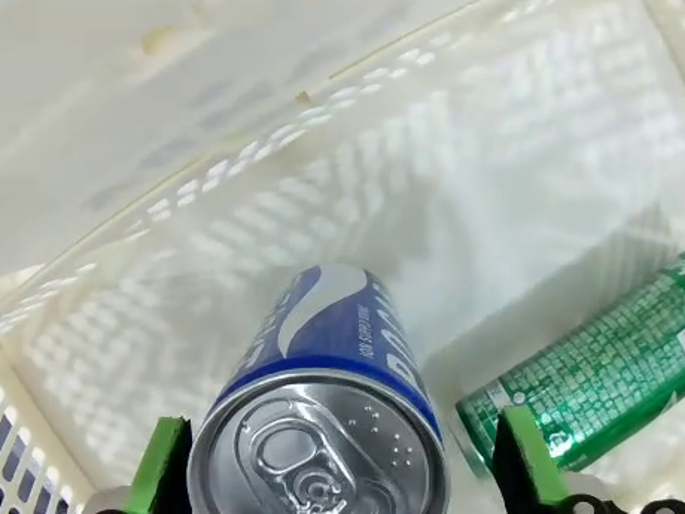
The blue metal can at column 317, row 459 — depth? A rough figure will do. 10 cm
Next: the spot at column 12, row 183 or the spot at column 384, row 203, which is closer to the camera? the spot at column 12, row 183
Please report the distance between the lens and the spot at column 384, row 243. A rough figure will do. 22 cm
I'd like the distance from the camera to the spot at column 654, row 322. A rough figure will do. 18 cm
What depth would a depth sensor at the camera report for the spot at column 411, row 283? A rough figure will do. 22 cm
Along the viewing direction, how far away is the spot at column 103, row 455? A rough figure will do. 24 cm
